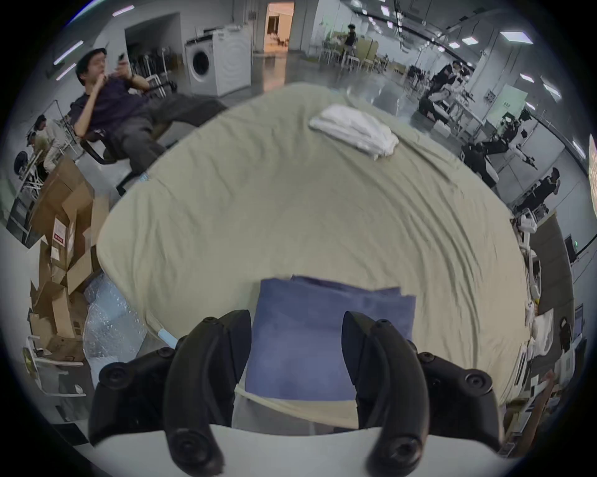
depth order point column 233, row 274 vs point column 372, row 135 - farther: point column 372, row 135
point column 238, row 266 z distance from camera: 30 centimeters
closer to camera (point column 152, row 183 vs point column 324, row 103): point column 152, row 183
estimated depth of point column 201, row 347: 6 centimeters
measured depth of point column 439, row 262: 35 centimeters
